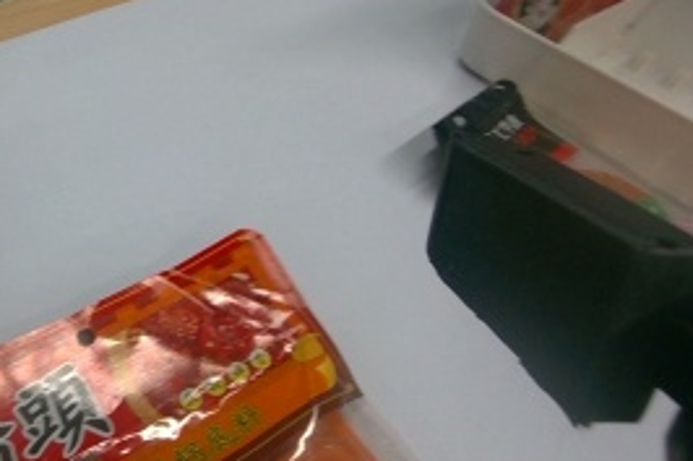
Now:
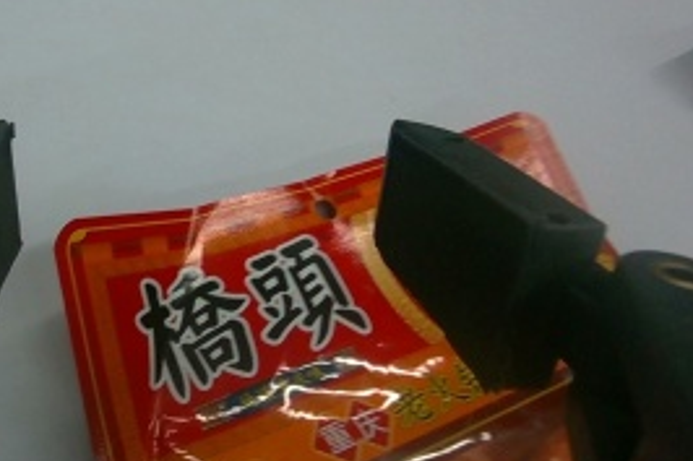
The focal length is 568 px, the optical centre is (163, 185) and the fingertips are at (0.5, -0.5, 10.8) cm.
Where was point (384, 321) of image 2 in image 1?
[124, 423]
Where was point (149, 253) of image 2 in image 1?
out of view
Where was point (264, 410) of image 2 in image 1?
out of view
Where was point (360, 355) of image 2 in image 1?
[102, 455]
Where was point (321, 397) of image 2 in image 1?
out of view
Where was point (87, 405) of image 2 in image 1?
out of view
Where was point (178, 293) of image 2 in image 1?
out of view
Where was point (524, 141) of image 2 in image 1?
[248, 253]
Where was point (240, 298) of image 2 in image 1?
[8, 425]
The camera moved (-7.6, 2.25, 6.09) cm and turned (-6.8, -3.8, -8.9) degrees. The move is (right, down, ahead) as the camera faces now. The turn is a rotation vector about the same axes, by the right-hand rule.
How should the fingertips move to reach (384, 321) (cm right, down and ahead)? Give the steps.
Same point in image 1: (124, 423)
Lens distortion: small
Without the rotation = (124, 423) rotated by (6.8, 3.8, 8.9) degrees = (133, 341)
Shift in x = 133 − 384 = -251 px
Pixels from centre = 133 − 163 = -30 px
Depth = (focal length × move right − pixels from centre × move ahead) ÷ shift = (568 × (-7.6) − (-30) × 6.09) ÷ (-251) = (-4316.8 − (-182.7)) ÷ (-251) = -4134.1 ÷ (-251) = 16.5 cm
Right of the camera = (x − centre x) × depth ÷ focal length = (384 − 163) × 16.5 ÷ 568 = 6.4 cm
Down from the camera = (y − centre y) × depth ÷ focal length = (321 − 185) × 16.5 ÷ 568 = 4.0 cm
Offset = (right, down, depth) − fingertips = (6.4, 4.0, 16.5) − (0.5, -0.5, 10.8) = (5.9, 4.5, 5.7) cm
Between the fingers? no
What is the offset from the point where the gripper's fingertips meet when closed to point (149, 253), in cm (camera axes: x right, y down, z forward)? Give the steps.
Same point in image 1: out of view, so can't triangulate
Estimated depth ≈ 15.8 cm
Right of the camera = (x − centre x) × depth ÷ focal length = (149 − 163) × 15.8 ÷ 568 = -0.4 cm
Down from the camera = (y − centre y) × depth ÷ focal length = (253 − 185) × 15.8 ÷ 568 = 1.9 cm
Offset = (right, down, depth) − fingertips = (-0.4, 1.9, 15.8) − (0.5, -0.5, 10.8) = (-0.9, 2.4, 5.0) cm
Between the fingers? no
